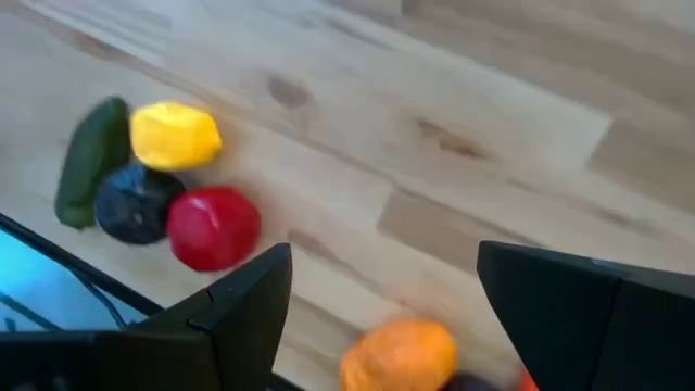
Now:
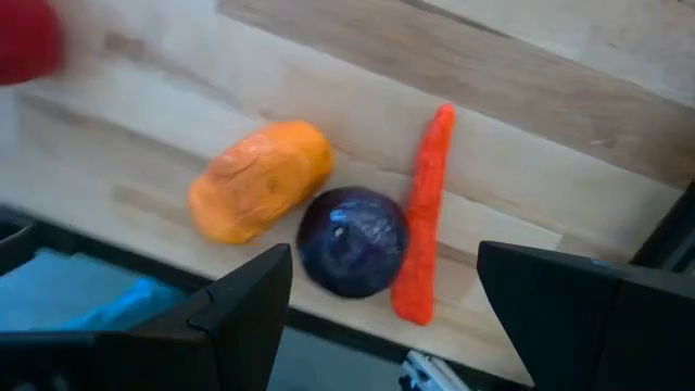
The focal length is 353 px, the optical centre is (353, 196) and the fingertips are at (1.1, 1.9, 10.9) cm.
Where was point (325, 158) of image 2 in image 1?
[453, 357]
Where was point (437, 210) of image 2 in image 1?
out of view
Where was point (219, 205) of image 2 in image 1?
out of view
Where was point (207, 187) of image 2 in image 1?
[362, 375]
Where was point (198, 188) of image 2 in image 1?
[353, 371]
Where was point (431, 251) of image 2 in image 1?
out of view
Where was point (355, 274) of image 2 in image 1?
out of view
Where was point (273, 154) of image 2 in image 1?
[416, 363]
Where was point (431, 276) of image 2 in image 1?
out of view
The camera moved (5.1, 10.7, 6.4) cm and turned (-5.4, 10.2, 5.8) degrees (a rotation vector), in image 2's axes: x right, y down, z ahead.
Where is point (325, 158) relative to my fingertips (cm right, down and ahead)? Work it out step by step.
Same point in image 1: (453, 357)
Lens distortion: small
With the camera's turn undone = (453, 357) rotated by (5.4, -10.2, -5.8) degrees = (398, 306)
Disparity in y = 306 - 158 = 148 px
Pixels from centre = 306 - 196 = 110 px
Depth = (focal length * move down - pixels from centre * move ahead) / disparity = (353 * 10.7 - 110 * 6.4) / 148 = (3777.1 - 704) / 148 = 3073.1 / 148 = 20.8 cm
Right of the camera = (x - centre x) * depth / focal length = (325 - 353) * 20.8 / 353 = -1.6 cm
Down from the camera = (y - centre y) * depth / focal length = (158 - 196) * 20.8 / 353 = -2.2 cm
Offset = (right, down, depth) - fingertips = (-1.6, -2.2, 20.8) - (1.1, 1.9, 10.9) = (-2.7, -4.1, 9.9) cm
Between the fingers? no
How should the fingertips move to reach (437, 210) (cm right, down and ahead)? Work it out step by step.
Same point in image 1: out of view, so can't triangulate
Depth: about 22.5 cm
Right of the camera = (x - centre x) * depth / focal length = (437 - 353) * 22.5 / 353 = 5.4 cm
Down from the camera = (y - centre y) * depth / focal length = (210 - 196) * 22.5 / 353 = 0.9 cm
Offset = (right, down, depth) - fingertips = (5.4, 0.9, 22.5) - (1.1, 1.9, 10.9) = (4.3, -1.0, 11.6) cm
Between the fingers? no
